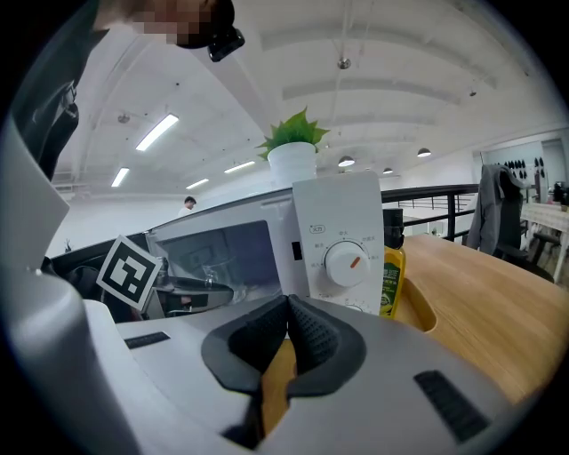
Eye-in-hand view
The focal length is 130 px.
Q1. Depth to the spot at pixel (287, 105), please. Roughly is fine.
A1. about 271 centimetres

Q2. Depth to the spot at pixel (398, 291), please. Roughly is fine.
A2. about 17 centimetres

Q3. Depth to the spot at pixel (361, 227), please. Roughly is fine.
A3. about 11 centimetres

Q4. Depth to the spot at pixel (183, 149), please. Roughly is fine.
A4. about 333 centimetres

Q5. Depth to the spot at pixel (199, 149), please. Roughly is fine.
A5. about 367 centimetres

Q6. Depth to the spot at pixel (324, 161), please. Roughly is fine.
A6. about 566 centimetres

